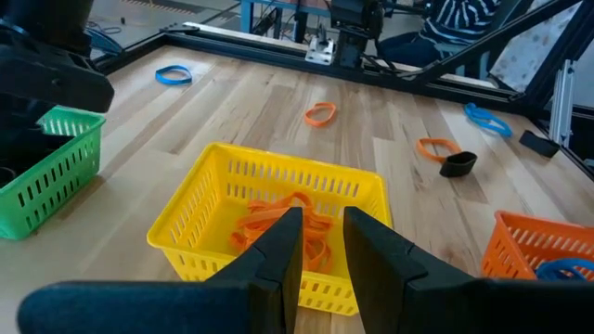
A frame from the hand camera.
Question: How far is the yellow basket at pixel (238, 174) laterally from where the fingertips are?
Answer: Close to 2.5 in left.

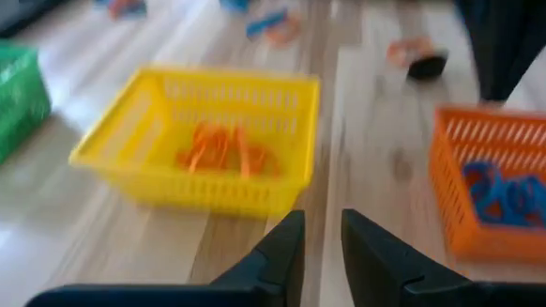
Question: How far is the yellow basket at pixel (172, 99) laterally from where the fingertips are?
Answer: Close to 4.9 in left.

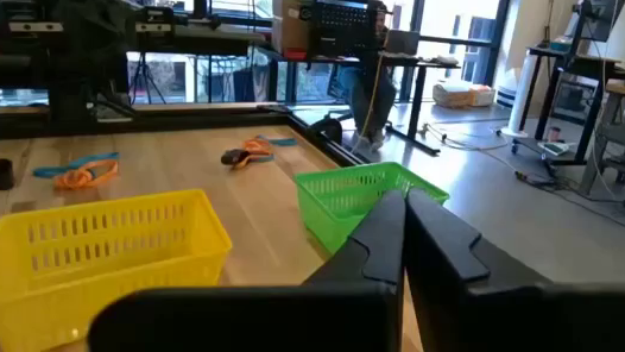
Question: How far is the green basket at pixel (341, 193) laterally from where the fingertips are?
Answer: Close to 1.9 in left.

